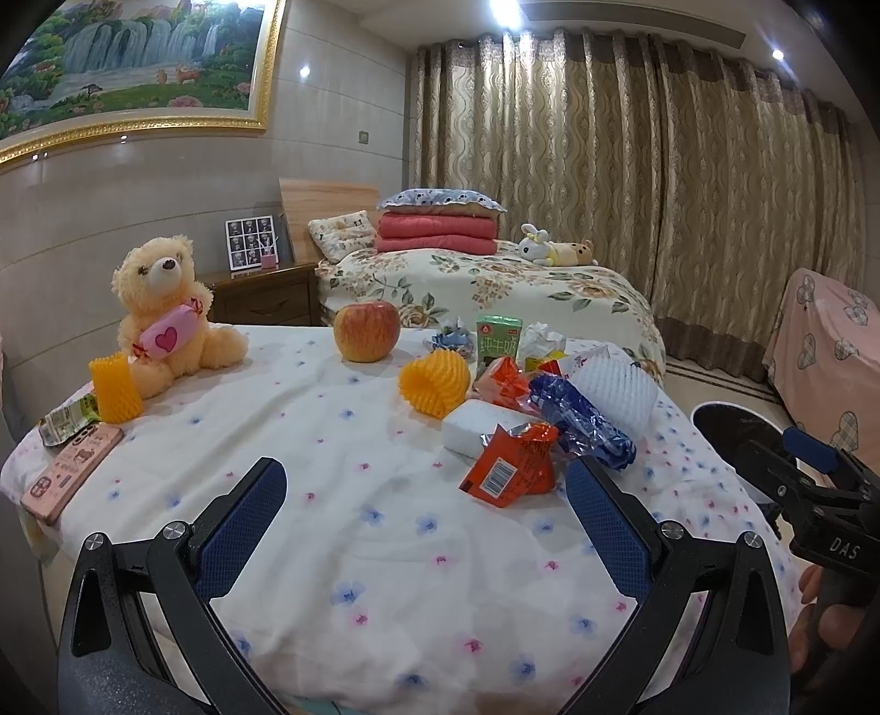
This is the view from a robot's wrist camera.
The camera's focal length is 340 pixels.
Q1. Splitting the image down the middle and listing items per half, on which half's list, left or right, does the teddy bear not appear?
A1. right

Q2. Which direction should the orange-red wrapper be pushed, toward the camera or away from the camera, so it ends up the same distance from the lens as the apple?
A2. away from the camera

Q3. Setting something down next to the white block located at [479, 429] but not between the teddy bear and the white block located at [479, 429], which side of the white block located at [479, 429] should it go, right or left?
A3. right

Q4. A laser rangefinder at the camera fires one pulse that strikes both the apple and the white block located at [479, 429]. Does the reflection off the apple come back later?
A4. yes

